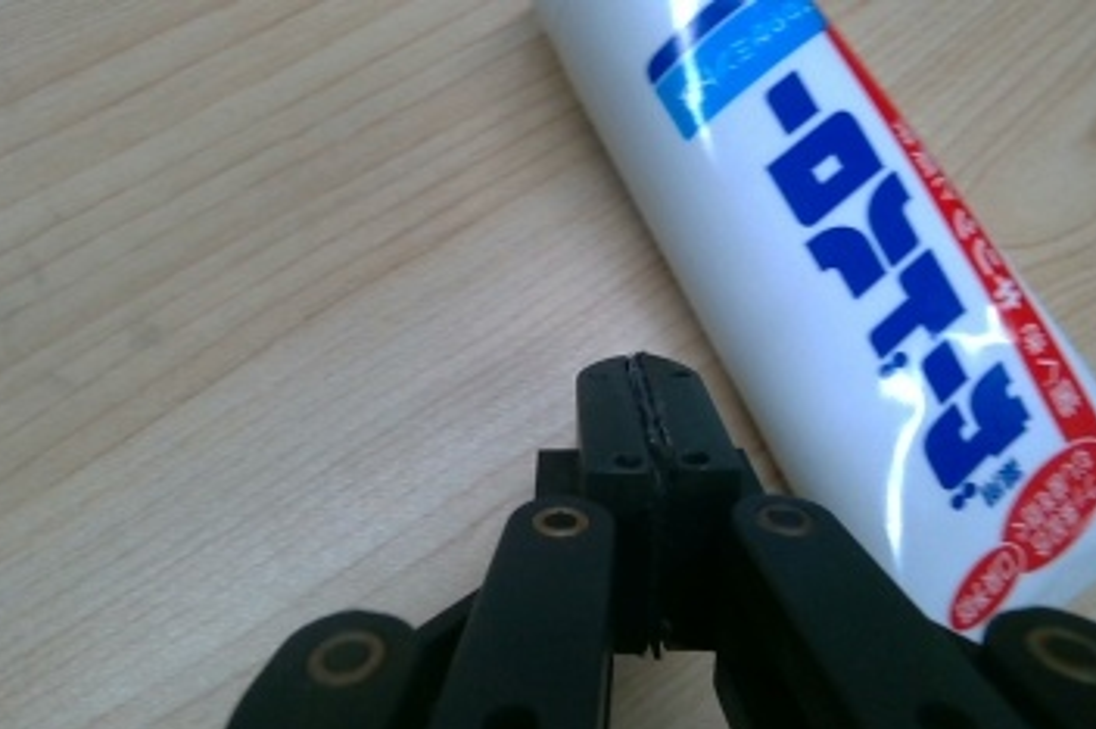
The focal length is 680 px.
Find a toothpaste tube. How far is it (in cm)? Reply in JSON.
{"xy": [941, 425], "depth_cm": 10.3}
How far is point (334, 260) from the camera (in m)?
0.129
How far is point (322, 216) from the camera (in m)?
0.132
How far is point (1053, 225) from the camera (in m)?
0.140
